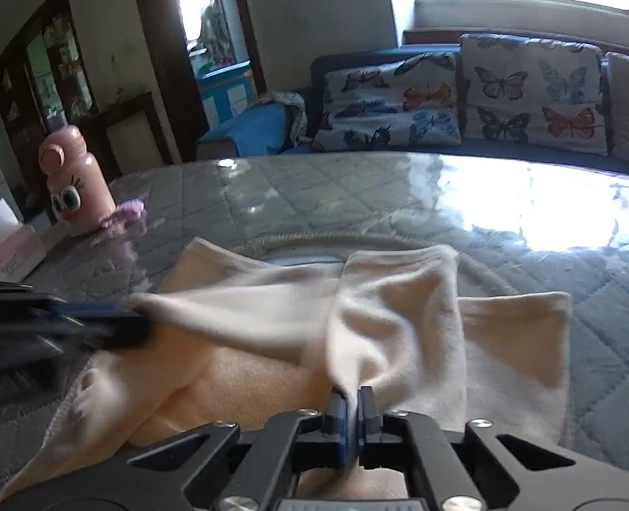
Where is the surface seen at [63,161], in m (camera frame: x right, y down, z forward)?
(-0.335, -0.135, 0.419)

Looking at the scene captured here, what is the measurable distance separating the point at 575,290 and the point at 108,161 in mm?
3366

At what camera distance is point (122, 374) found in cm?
15.4

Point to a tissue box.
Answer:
(1, 251)

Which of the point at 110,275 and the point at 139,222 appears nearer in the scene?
the point at 110,275

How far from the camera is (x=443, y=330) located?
0.580ft

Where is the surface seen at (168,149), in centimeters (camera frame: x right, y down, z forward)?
(-108.6, -80.8, 263.7)

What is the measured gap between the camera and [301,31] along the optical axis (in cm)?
178.0

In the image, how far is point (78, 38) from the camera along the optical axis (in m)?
2.332

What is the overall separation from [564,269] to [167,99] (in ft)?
8.956

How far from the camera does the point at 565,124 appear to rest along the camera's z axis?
47.67 inches

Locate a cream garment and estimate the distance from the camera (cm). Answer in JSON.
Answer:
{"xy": [513, 352], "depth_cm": 17.2}

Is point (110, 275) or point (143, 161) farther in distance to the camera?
point (143, 161)

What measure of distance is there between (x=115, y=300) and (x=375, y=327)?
245 mm

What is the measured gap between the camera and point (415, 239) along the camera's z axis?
289mm

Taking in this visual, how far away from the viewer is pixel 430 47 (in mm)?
1549

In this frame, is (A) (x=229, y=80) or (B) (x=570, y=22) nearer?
(B) (x=570, y=22)

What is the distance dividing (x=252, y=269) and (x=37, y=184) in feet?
14.746

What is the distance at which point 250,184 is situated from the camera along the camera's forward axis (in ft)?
1.501
